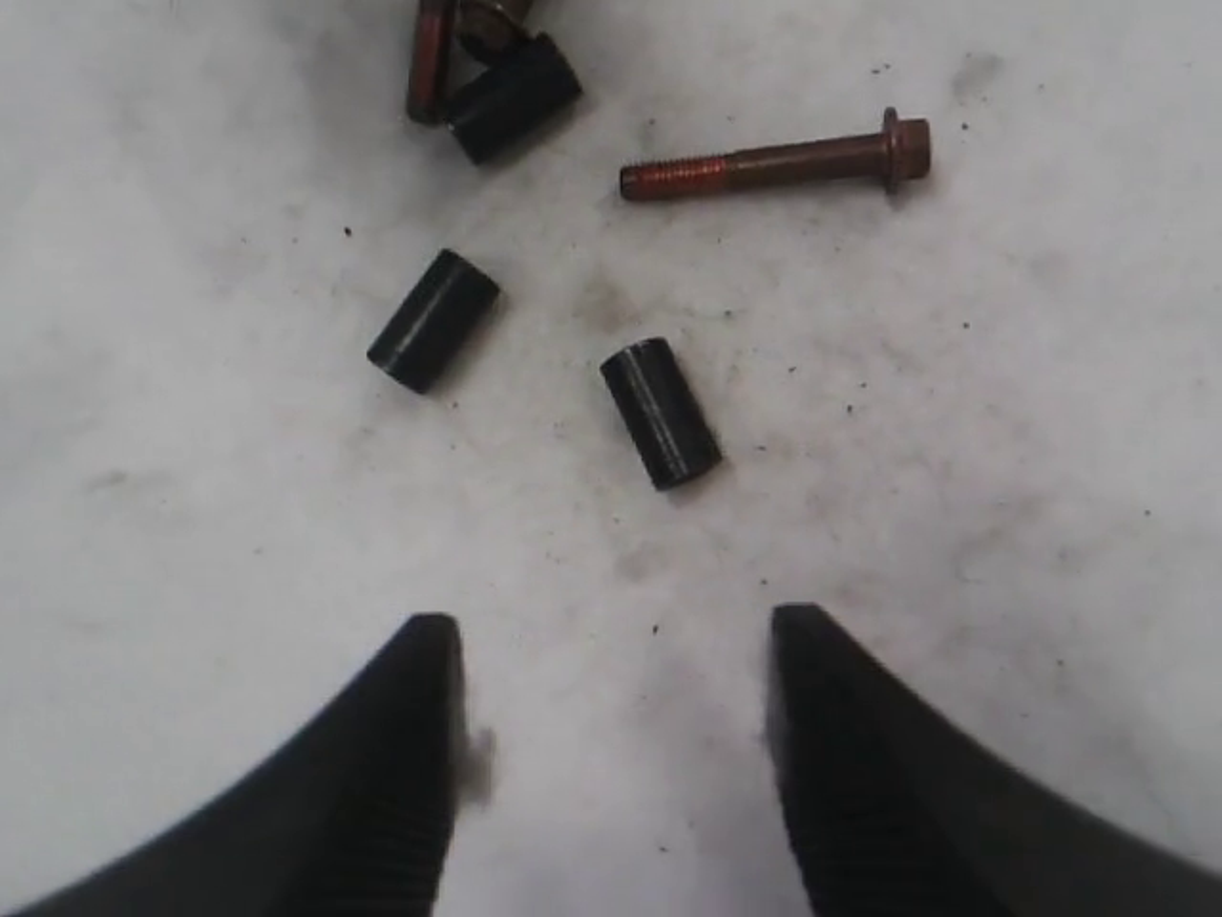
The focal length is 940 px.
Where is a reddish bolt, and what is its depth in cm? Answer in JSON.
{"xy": [898, 153], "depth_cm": 21.5}
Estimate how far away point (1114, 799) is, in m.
0.21
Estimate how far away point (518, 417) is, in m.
0.23
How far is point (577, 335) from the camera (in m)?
0.23
